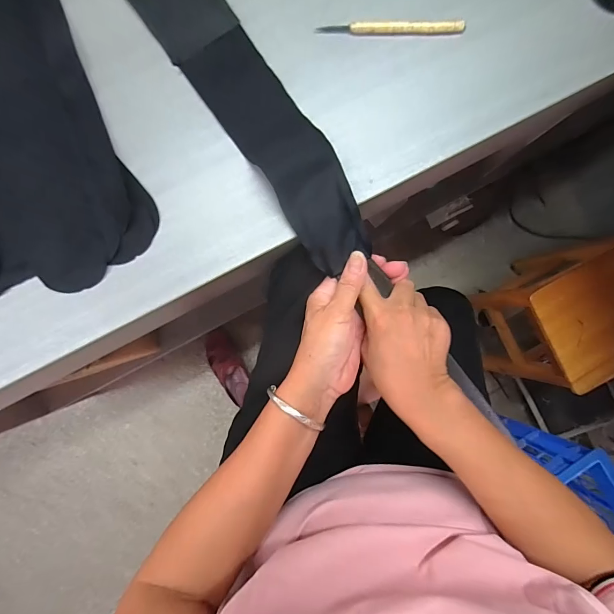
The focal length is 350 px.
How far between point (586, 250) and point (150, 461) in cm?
135.0

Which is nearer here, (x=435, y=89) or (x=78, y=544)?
(x=435, y=89)

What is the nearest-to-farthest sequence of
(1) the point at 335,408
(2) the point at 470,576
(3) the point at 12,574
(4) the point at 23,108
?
(2) the point at 470,576 → (4) the point at 23,108 → (1) the point at 335,408 → (3) the point at 12,574

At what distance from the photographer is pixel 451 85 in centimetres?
36.0

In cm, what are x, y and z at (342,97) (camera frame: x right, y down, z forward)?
(3.5, -20.6, 35.2)

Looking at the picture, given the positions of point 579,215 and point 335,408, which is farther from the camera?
point 579,215

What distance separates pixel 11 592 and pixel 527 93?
159.7 cm

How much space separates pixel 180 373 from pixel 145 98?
2.759 feet

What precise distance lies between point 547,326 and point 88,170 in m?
0.762

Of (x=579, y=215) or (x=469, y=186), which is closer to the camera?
(x=469, y=186)

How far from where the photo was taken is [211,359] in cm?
101.4

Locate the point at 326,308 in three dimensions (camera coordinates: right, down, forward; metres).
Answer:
(0.018, 0.001, 0.318)

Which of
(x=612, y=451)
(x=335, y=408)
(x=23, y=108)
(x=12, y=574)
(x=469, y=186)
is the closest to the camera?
(x=23, y=108)

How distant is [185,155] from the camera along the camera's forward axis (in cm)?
34.1

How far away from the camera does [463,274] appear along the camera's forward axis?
1090 mm

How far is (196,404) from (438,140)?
94.9 centimetres

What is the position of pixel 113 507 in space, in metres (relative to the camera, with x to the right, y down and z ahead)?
(-0.569, 0.592, 1.039)

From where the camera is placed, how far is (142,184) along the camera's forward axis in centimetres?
33.5

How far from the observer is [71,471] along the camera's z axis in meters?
1.024

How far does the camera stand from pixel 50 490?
101.9 cm

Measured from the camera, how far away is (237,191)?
1.123ft

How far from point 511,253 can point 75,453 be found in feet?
4.664

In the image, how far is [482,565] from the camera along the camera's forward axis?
10.37 inches
